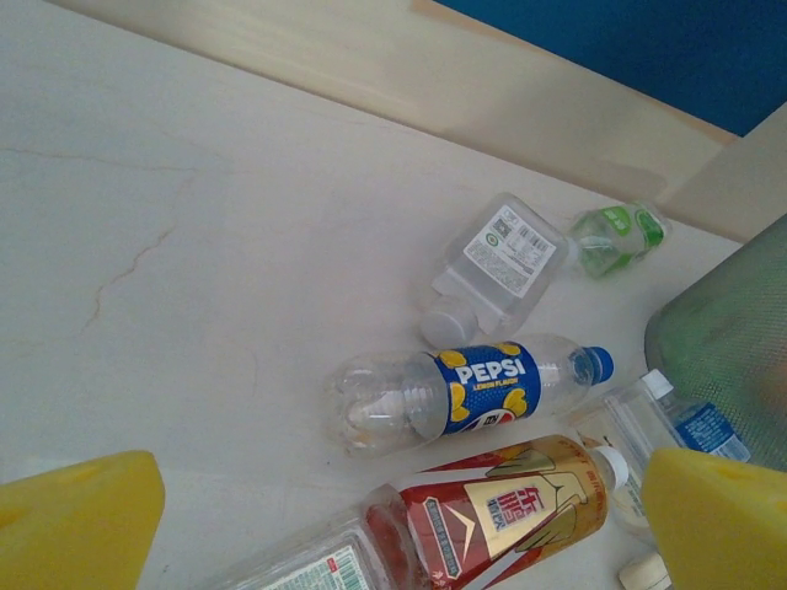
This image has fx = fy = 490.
Compared with the Pepsi bottle near (478, 389), the small green bottle near (615, 234) is, in distance from the camera, farther.
To get to the spot where the small green bottle near (615, 234) is, the red-and-gold bottle near (492, 518) should go, by the camera's axes, 16.7 cm right, 17.9 cm up and 22.1 cm forward.
Moving the Pepsi bottle near (478, 389) over to the small green bottle near (615, 234) requires a horizontal shift in the frame to the right.
Along the image's vertical axis, the small green bottle near (615, 234) is displaced from the Pepsi bottle near (478, 389) in this direction: up.
